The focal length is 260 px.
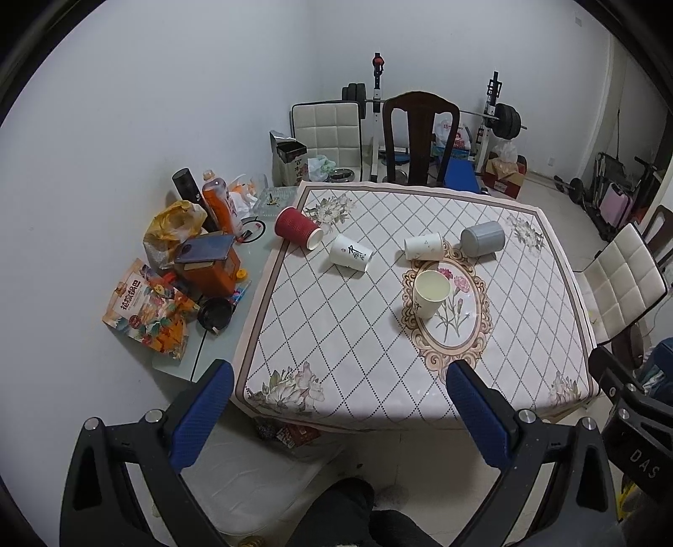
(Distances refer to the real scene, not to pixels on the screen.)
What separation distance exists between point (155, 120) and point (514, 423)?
30.27 inches

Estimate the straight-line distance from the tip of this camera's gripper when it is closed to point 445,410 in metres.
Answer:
0.393

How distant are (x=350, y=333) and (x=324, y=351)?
6.4 centimetres

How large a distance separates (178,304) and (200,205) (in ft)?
0.857

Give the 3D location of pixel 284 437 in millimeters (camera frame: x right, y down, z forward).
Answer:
(-155, 442, 647)

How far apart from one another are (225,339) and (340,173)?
1.169 m

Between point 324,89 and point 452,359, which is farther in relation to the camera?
point 324,89

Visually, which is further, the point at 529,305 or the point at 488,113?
the point at 488,113

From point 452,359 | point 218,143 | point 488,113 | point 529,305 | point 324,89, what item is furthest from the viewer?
point 324,89

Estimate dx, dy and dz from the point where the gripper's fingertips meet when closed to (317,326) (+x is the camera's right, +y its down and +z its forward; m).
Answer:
(-0.042, 0.050, 0.402)

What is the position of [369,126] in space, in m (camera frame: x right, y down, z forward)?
(0.285, -1.456, 2.030)

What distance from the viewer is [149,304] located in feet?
1.487

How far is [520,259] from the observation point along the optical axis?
23.38 inches

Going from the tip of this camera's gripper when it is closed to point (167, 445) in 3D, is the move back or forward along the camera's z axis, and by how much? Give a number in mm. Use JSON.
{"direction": "back", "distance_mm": 73}

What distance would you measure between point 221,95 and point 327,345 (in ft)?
2.818

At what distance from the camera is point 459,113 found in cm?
101.2

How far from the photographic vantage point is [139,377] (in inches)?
18.50

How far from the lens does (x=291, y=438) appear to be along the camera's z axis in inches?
25.39

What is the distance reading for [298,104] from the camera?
121.2cm

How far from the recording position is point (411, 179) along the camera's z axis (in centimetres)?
133.1

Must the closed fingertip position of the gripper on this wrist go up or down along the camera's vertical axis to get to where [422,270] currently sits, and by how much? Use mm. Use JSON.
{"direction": "up", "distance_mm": 71}

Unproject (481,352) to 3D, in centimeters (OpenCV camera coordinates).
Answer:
(29.7, 13.8, 46.5)

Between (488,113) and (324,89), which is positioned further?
(324,89)

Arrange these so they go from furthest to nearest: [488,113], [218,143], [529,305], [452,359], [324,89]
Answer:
[324,89]
[488,113]
[218,143]
[529,305]
[452,359]

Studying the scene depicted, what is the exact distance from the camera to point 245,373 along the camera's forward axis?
479mm

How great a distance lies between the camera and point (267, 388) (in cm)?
46.0

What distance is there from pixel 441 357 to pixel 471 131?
2.415 meters
